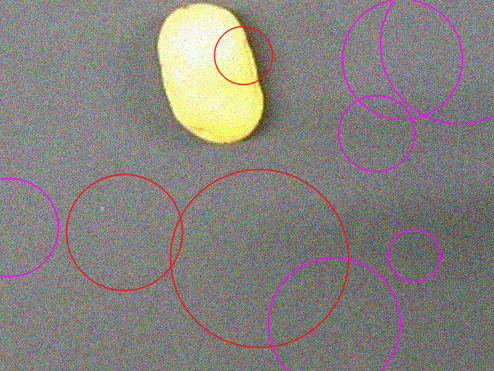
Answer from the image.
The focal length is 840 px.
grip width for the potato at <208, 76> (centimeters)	6
